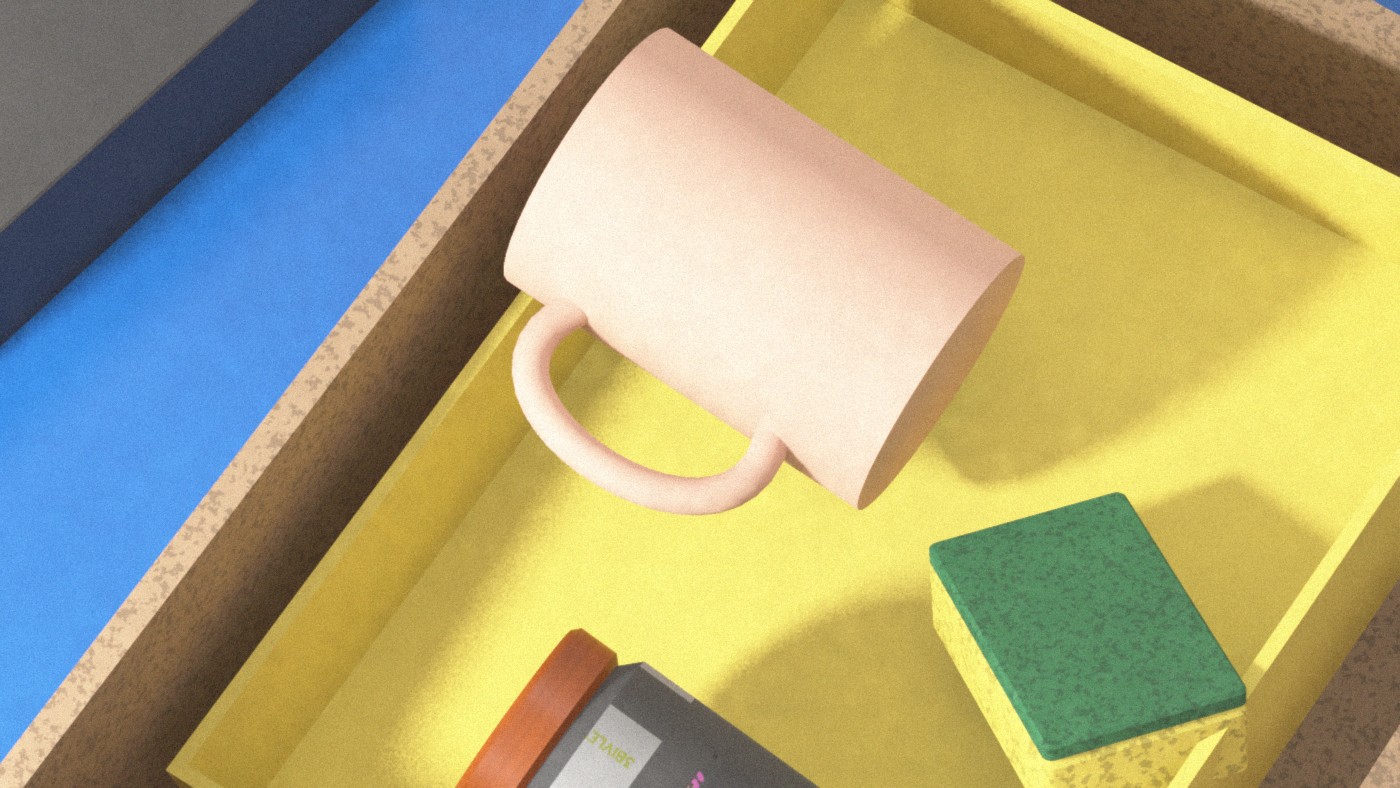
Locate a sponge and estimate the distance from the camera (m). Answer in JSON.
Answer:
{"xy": [1085, 649], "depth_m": 1.342}

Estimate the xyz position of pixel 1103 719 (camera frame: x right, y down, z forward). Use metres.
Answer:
(0.101, 0.082, 1.321)

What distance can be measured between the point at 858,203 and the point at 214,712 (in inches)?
8.59

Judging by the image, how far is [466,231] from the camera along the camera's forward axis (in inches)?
55.78

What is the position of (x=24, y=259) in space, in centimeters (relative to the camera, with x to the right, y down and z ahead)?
(-19.1, -3.8, 148.9)

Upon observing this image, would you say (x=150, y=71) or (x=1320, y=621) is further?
(x=150, y=71)

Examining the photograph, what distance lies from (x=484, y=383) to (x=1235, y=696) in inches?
9.16

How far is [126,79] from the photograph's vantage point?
1485 mm

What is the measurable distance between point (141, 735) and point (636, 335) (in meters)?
0.170

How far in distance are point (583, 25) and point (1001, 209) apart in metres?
0.130

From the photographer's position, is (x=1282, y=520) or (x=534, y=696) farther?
(x=1282, y=520)

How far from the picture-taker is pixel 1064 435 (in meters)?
1.428

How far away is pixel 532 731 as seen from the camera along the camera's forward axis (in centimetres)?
131.7

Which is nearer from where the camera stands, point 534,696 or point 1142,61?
point 534,696

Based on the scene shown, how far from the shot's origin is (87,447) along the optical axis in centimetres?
150.3

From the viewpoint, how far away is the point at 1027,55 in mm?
1467

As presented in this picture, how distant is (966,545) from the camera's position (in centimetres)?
137.6

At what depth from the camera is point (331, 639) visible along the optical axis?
142.3 cm
